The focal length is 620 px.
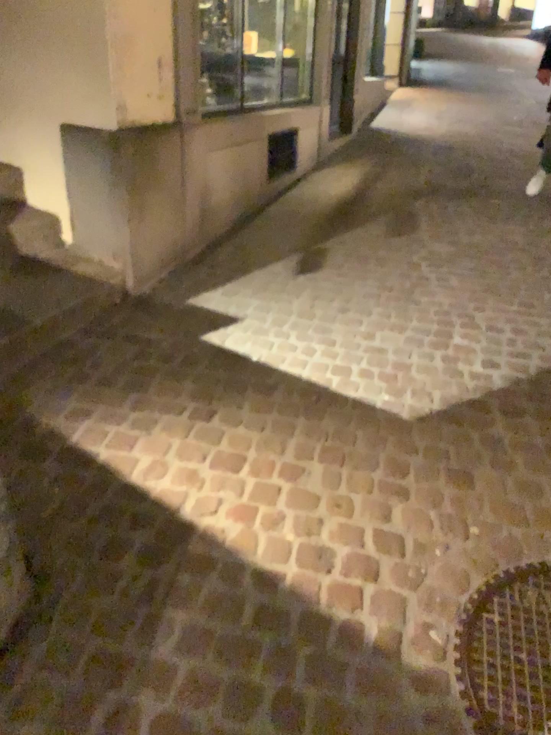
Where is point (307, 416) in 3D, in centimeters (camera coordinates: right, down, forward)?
(11, 20, 215)

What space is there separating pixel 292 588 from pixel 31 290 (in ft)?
6.01

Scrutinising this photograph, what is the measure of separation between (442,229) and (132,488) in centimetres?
293

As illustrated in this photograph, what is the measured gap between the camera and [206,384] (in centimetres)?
230

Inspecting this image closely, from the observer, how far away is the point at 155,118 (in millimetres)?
2883

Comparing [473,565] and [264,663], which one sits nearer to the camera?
[264,663]

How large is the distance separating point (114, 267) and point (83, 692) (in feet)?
6.77

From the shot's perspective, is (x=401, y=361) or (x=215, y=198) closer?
(x=401, y=361)

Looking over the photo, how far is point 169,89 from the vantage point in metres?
2.92

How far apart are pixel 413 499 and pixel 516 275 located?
1.99 meters

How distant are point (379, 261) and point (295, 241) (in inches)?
21.8

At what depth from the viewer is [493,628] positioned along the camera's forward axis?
4.77ft

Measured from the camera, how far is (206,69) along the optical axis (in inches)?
137

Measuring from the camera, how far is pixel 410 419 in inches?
85.2

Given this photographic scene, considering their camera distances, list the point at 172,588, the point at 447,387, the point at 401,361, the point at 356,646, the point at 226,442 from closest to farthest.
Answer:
the point at 356,646, the point at 172,588, the point at 226,442, the point at 447,387, the point at 401,361

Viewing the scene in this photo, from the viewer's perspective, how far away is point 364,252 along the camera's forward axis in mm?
3617

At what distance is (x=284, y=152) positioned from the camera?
482cm

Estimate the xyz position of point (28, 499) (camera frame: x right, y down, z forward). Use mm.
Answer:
(-683, 389, 1719)

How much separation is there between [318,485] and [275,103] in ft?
11.7

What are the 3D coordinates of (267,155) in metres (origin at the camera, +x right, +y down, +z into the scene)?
(-0.05, -1.50, 4.53)

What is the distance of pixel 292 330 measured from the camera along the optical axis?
2711mm

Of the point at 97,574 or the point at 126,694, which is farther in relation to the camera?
the point at 97,574

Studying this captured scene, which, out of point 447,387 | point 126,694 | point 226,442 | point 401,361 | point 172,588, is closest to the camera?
point 126,694
